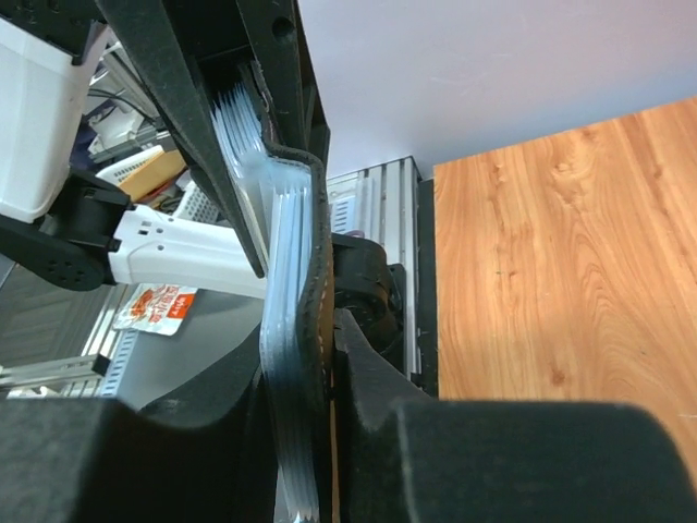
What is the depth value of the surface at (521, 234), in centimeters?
56 centimeters
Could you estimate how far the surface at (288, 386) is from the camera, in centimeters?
9 centimeters
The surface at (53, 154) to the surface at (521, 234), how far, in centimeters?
48 centimeters
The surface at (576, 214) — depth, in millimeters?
549 millimeters
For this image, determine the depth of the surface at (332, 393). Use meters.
0.10 meters
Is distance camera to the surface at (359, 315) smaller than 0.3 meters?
no
